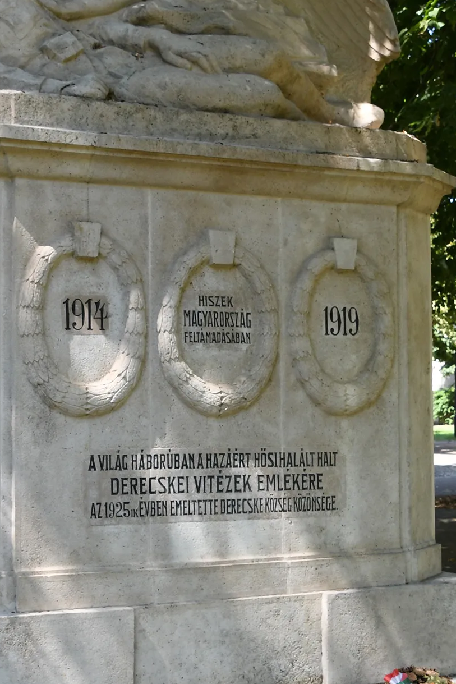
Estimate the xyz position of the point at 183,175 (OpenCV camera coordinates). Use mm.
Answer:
(-189, -707, 5427)

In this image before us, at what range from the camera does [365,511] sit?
581 cm

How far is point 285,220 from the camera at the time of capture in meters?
5.72

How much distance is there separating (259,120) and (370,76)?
1004 mm

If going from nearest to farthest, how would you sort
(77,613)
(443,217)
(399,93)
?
(77,613)
(399,93)
(443,217)

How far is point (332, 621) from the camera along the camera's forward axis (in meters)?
5.53

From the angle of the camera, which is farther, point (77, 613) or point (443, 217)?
point (443, 217)

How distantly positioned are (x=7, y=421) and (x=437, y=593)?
84.9 inches

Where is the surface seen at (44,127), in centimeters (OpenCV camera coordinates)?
(-73, -86, 508)

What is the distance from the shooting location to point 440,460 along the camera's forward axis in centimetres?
3357

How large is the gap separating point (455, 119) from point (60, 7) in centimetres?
523

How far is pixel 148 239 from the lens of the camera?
538cm

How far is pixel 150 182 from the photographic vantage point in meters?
5.37

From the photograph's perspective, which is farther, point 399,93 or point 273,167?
point 399,93

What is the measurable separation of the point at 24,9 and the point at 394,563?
296cm

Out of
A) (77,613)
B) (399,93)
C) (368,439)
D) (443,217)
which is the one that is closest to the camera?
(77,613)

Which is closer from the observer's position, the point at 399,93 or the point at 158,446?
the point at 158,446

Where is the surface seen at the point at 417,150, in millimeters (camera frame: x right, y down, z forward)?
(898, -910, 6137)

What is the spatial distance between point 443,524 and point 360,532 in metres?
12.4

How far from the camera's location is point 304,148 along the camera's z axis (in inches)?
227

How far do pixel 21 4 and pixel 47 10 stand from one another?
145 mm

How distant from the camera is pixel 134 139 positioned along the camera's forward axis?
5.22 meters

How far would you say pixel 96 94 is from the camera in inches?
210
